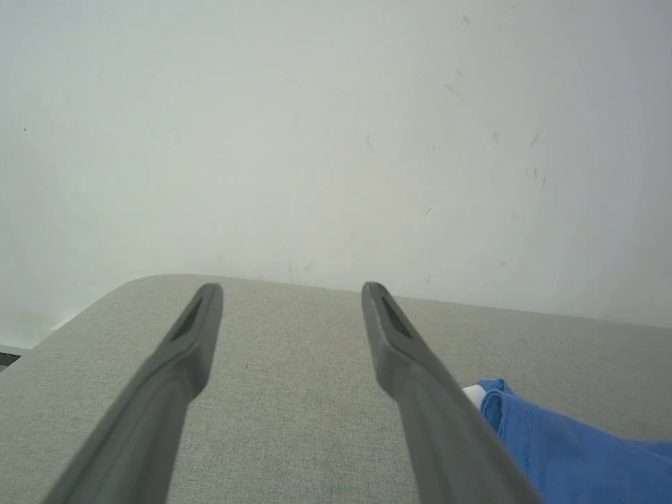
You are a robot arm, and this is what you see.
measured depth of the spot at (323, 172):
62 cm
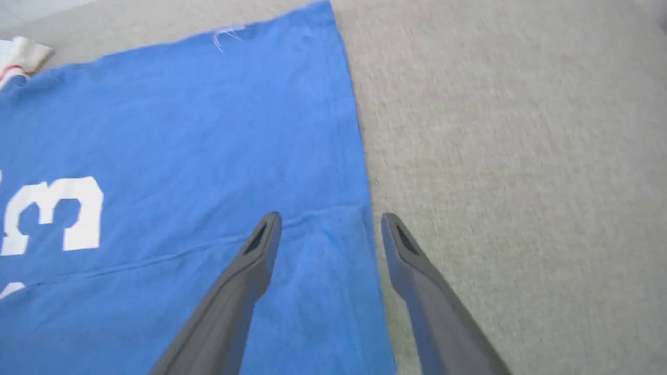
measured depth of the spot at (496, 243):
14 cm
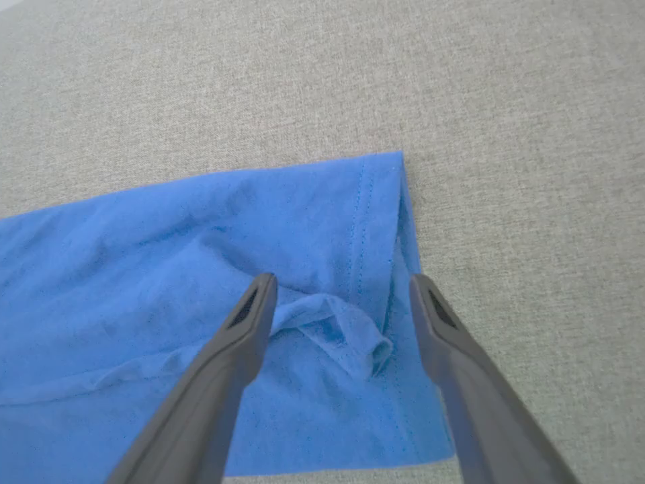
measured depth of the spot at (582, 157):
13 cm
